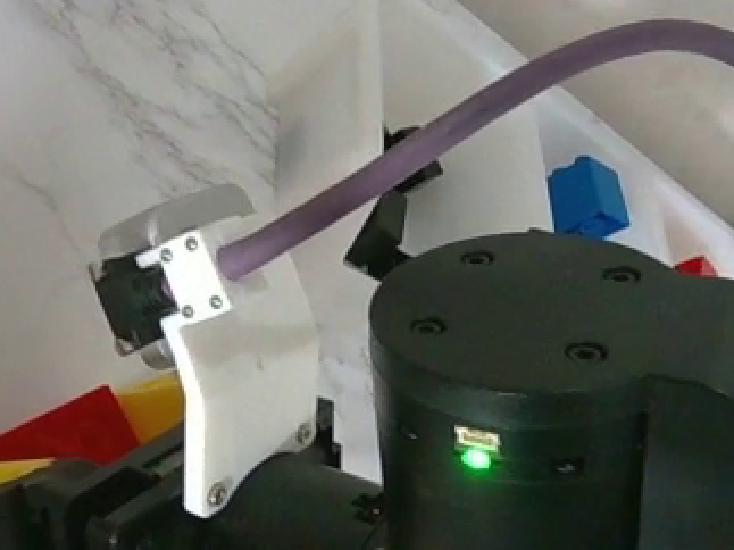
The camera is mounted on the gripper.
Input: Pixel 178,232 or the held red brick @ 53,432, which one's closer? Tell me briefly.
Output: Depth-wise, of the held red brick @ 53,432 and pixel 178,232, the nearer is pixel 178,232.
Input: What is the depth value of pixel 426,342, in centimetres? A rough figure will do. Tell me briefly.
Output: Looking through the camera, pixel 426,342 is about 16cm away.
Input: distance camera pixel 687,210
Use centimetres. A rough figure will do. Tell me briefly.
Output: Pixel 687,210 is at a depth of 87cm.
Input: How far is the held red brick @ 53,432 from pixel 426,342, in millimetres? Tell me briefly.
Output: The actual distance between the held red brick @ 53,432 and pixel 426,342 is close to 179mm.
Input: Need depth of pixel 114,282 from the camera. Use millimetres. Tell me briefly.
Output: Measured from the camera, pixel 114,282 is 218mm away.
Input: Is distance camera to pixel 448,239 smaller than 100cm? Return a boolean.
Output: True
